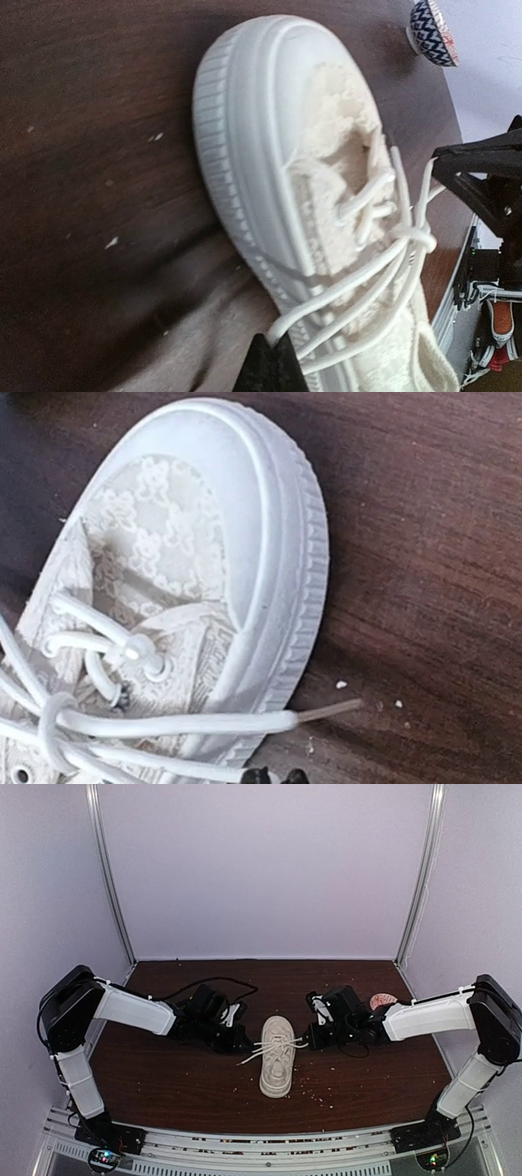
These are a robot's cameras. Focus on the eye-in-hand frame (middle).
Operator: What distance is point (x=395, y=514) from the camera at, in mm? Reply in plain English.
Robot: The estimated depth of point (x=395, y=514) from the camera is 158 mm.
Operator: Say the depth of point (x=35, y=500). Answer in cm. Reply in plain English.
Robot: The estimated depth of point (x=35, y=500) from the camera is 22.5 cm.
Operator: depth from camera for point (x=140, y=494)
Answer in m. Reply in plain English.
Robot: The camera is separated from point (x=140, y=494) by 0.142 m.
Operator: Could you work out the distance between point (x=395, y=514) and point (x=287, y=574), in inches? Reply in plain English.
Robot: The vector from point (x=395, y=514) to point (x=287, y=574) has a length of 2.2 in.
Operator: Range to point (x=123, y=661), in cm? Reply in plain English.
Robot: The estimated depth of point (x=123, y=661) from the camera is 12.9 cm.
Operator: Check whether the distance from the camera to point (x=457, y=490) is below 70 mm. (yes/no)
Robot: no
